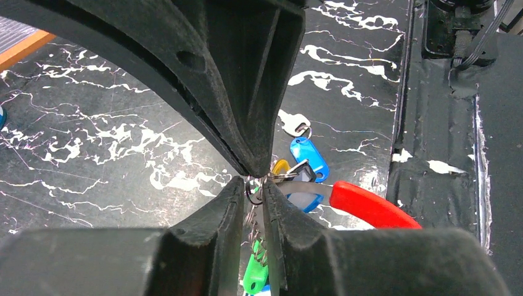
<question>From the tips of the fingers, how far is it to the red segment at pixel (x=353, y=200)? Measure in centimeters.</question>
<answer>around 5 cm</answer>
<question>Is the gripper lined up with the blue-tagged key at pixel (x=304, y=151) to within 5 cm?</question>
<answer>nope</answer>
<question>Please tell me the depth of the blue-tagged key at pixel (x=304, y=151) as seen from the camera. Measure in centimeters.</question>
<answer>around 25 cm</answer>
